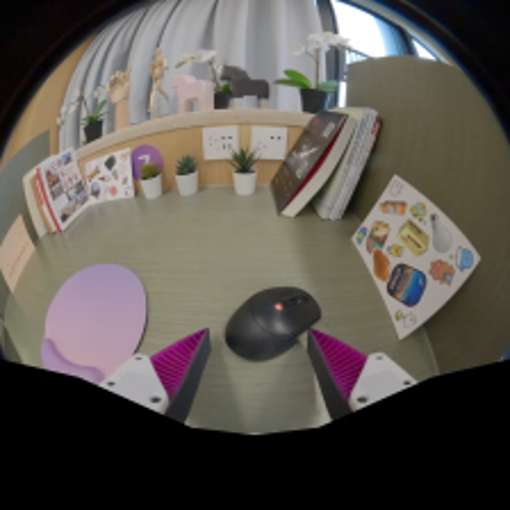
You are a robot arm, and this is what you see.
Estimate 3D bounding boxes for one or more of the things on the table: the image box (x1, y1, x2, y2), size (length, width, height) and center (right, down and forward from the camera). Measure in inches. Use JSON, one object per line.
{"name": "black computer mouse", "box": [225, 287, 321, 360], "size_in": [3.8, 2.4, 1.5], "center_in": [0.8, 2.8, 7.7]}

